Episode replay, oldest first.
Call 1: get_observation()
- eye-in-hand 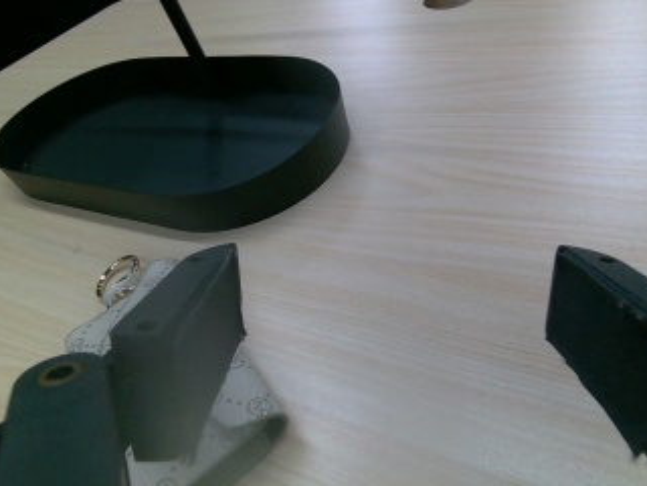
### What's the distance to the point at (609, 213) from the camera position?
20.1 centimetres

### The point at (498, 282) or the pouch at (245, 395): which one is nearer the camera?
the pouch at (245, 395)

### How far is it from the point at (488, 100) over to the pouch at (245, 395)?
24.1 centimetres

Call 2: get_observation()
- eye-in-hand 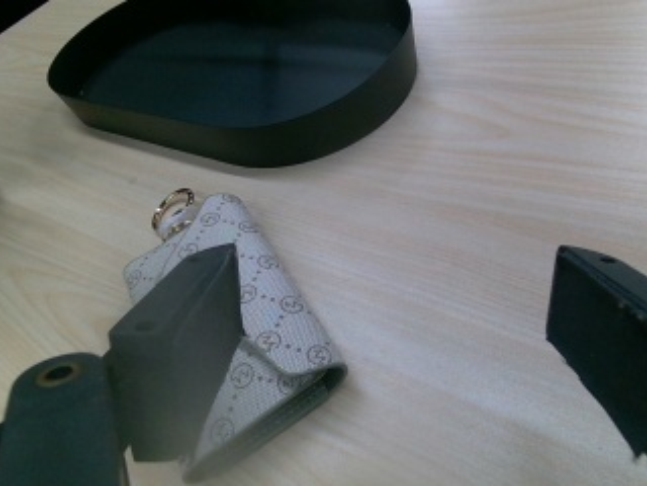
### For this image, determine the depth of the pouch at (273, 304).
16.3 centimetres

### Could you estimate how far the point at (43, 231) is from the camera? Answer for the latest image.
27.6 centimetres

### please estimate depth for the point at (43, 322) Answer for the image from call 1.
24.9 centimetres

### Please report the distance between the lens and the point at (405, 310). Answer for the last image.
17.4 centimetres

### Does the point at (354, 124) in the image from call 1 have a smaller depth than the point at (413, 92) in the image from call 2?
no

